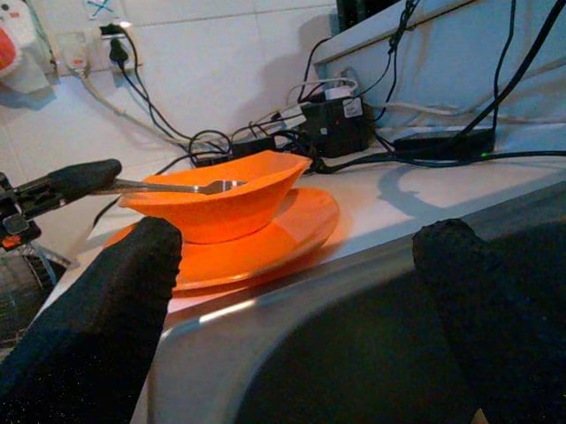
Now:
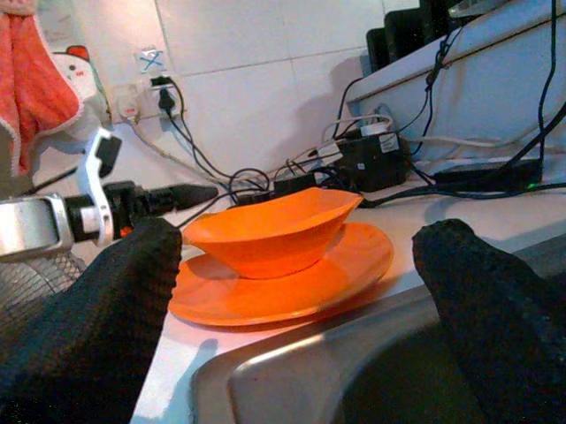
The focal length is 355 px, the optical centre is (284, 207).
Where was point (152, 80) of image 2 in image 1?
[102, 28]
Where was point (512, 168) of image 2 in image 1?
[466, 136]
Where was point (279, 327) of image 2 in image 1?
[217, 291]
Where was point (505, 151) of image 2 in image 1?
[462, 120]
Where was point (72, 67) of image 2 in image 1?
[6, 6]
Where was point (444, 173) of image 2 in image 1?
[403, 140]
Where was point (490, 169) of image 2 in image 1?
[446, 137]
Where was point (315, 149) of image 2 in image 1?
[278, 112]
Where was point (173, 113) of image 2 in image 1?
[127, 67]
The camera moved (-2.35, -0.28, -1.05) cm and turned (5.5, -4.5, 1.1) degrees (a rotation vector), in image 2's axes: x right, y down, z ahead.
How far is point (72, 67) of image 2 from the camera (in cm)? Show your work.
Match in image 1: (6, 6)
Lens distortion: small
Without the rotation = (6, 6) rotated by (-5.5, 4.5, -1.1) degrees = (56, 63)
Parallax in x = 56 − 72 = -16 px
Pixels from centre = 56 − 284 = -228 px
Depth = (focal length × move right − pixels from centre × move ahead) ÷ parallax = (355 × (-2.35) − (-228) × (-1.05)) ÷ (-16) = (-834.25 − 239.4) ÷ (-16) = -1073.65 ÷ (-16) = 67.1 cm
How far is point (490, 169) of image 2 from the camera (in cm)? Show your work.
Match in image 1: (446, 137)
Lens distortion: small
Without the rotation = (446, 137) rotated by (-5.5, 4.5, -1.1) degrees = (477, 166)
Parallax in x = 477 − 490 = -13 px
Pixels from centre = 477 − 284 = 193 px
Depth = (focal length × move right − pixels from centre × move ahead) ÷ parallax = (355 × (-2.35) − 193 × (-1.05)) ÷ (-13) = (-834.25 − (-202.65)) ÷ (-13) = -631.6 ÷ (-13) = 48.6 cm
